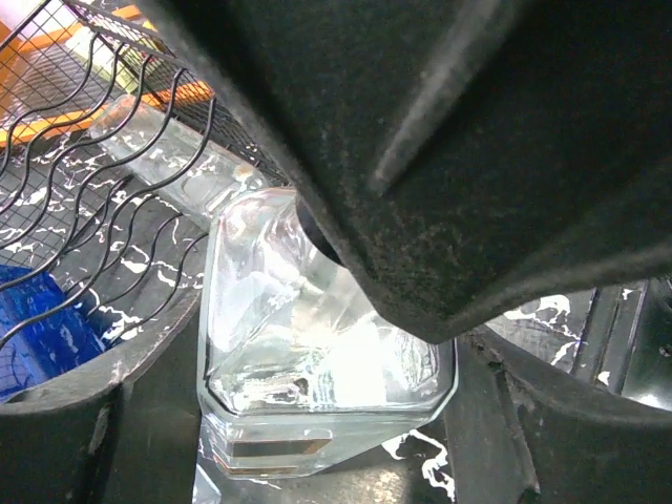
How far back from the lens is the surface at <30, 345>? 30.0 cm
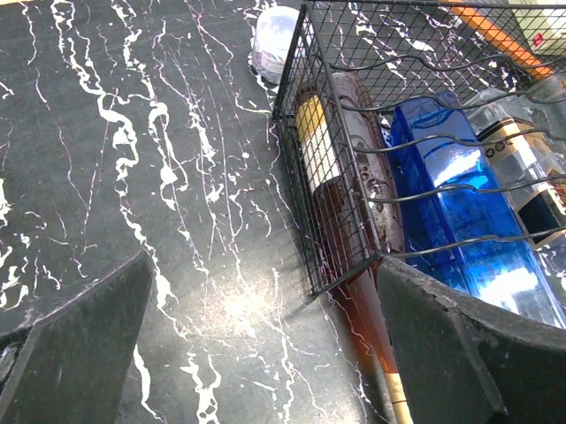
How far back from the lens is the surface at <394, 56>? 48.5 cm
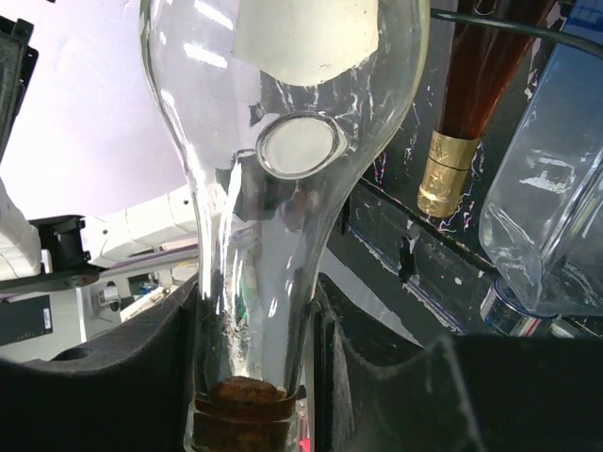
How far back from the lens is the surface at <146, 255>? 85.7 cm
